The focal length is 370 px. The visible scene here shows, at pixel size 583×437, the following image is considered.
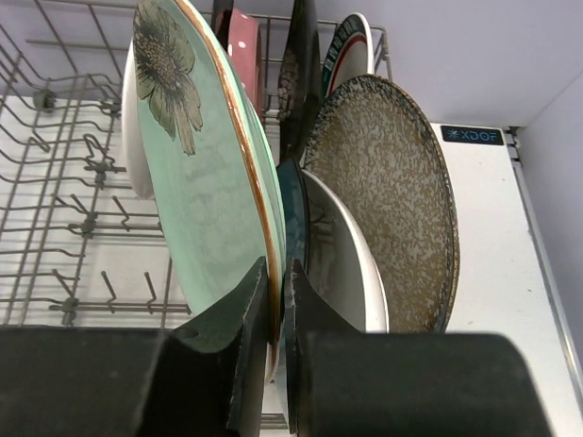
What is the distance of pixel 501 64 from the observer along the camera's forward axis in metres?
0.53

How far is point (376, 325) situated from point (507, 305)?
0.42 meters

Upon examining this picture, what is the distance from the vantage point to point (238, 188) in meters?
0.17

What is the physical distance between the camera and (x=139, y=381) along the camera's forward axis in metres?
0.04

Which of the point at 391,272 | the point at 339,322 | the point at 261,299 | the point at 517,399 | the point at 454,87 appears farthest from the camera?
the point at 454,87

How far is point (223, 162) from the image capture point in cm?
17.4

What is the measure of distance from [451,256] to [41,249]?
449 millimetres

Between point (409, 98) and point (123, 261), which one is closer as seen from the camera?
point (409, 98)

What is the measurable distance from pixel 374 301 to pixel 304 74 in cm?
27.6

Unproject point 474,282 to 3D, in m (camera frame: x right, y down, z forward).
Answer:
(0.260, 0.091, 0.518)

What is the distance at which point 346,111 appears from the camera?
0.36m

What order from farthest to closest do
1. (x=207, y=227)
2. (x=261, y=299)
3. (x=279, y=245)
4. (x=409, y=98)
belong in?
1. (x=409, y=98)
2. (x=207, y=227)
3. (x=279, y=245)
4. (x=261, y=299)

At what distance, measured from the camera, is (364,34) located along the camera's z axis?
38.5cm

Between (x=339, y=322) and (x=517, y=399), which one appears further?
(x=339, y=322)

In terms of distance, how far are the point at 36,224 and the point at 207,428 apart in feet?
1.79

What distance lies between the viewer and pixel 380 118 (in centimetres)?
31.2

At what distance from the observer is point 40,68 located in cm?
53.6

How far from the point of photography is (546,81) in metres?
0.55

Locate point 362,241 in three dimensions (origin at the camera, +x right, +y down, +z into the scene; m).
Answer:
(0.041, 0.013, 0.211)

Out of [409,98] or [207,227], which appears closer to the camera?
[207,227]

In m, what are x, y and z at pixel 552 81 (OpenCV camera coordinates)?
(0.395, -0.207, 0.554)

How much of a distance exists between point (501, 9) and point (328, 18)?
0.21m

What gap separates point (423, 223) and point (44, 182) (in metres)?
0.50
